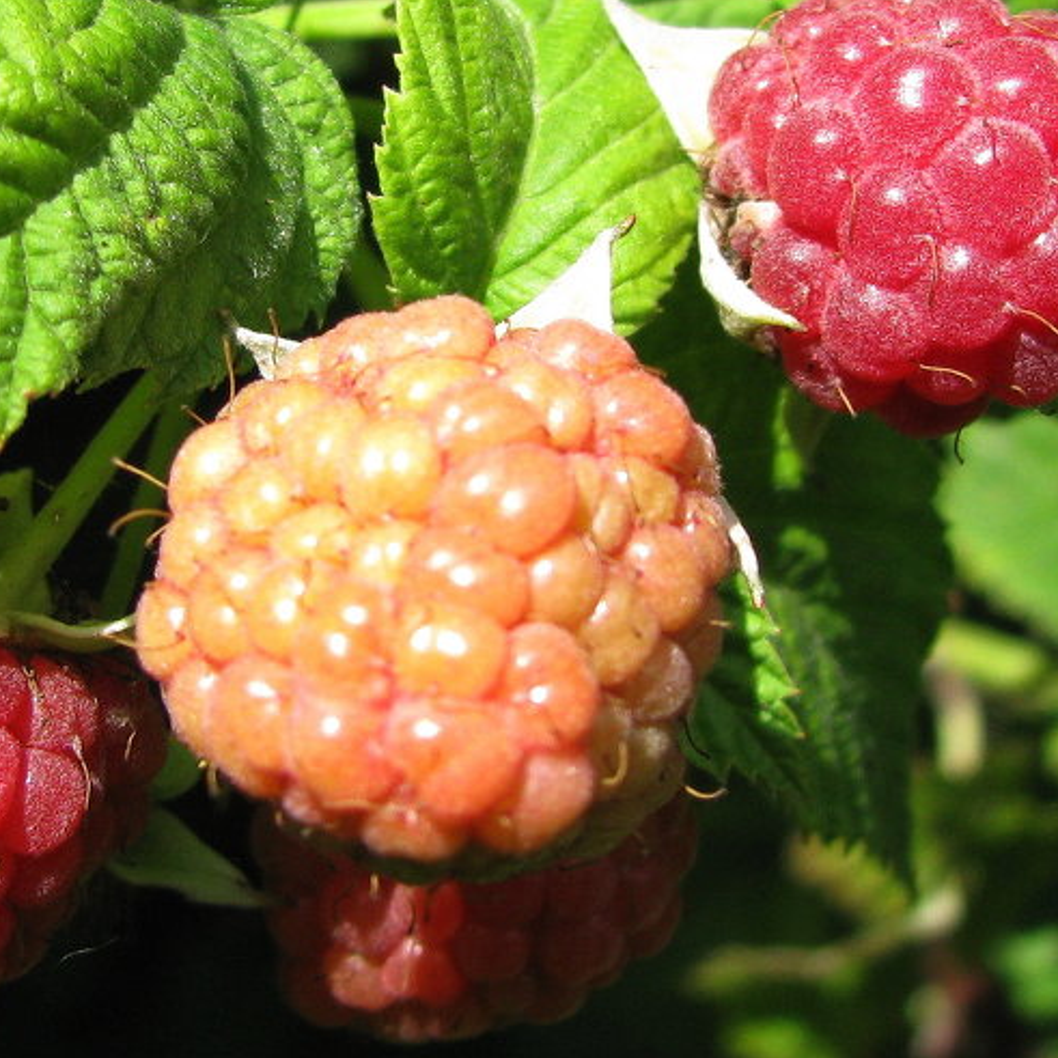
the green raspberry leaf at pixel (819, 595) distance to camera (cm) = 10.3
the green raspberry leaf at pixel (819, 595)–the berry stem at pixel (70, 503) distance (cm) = 2.6
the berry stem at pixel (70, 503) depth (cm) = 9.2
